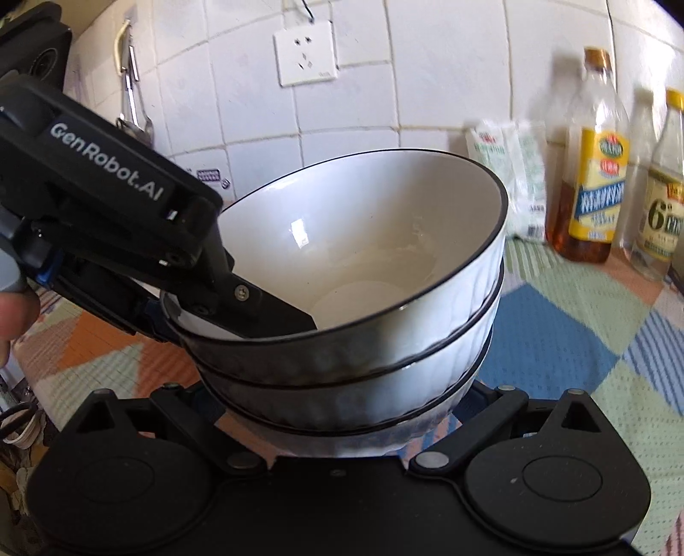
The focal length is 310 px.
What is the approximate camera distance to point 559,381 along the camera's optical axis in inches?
7.14

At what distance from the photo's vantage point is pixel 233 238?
0.416 ft

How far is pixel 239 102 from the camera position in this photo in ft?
1.421

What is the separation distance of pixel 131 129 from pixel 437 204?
0.614 m

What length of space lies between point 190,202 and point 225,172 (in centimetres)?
52.8

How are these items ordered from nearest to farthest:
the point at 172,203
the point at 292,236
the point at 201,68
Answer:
the point at 172,203, the point at 292,236, the point at 201,68

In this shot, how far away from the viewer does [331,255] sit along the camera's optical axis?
14.9 centimetres

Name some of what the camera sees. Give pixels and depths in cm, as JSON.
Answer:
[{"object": "wall socket", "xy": [306, 51], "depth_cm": 34.6}]

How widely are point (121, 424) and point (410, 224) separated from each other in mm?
127

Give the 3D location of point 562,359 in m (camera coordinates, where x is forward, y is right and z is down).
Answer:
(0.197, 0.172, 0.048)

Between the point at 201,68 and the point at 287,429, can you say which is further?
the point at 201,68

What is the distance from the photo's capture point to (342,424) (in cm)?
7.5

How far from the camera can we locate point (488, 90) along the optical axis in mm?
301

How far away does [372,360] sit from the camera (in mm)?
63

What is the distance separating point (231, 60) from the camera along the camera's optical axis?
39.0 cm

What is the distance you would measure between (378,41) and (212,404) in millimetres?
435

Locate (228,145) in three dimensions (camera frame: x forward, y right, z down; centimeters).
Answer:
(48.9, -18.8, -26.3)

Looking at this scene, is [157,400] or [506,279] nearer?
[157,400]
